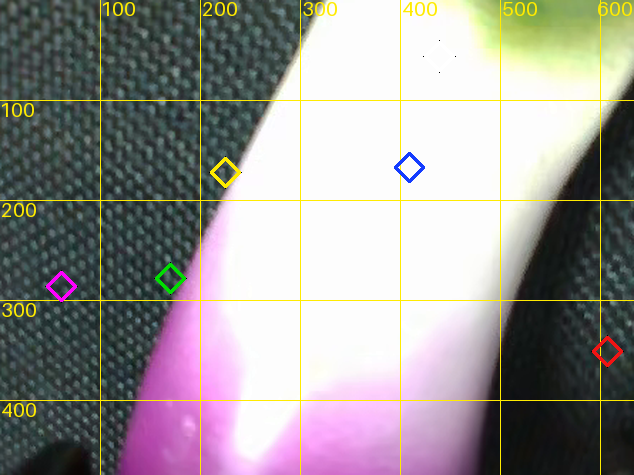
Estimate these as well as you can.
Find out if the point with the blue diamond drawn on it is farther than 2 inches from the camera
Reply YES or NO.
YES
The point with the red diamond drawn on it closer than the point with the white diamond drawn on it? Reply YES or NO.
NO
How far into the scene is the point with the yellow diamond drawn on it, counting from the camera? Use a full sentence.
The point with the yellow diamond drawn on it appears at a camera distance of 4.6 inches.
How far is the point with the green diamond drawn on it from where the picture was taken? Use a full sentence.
The camera is separated from the point with the green diamond drawn on it by 4.8 inches.
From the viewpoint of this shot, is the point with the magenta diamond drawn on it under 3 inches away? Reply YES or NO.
NO
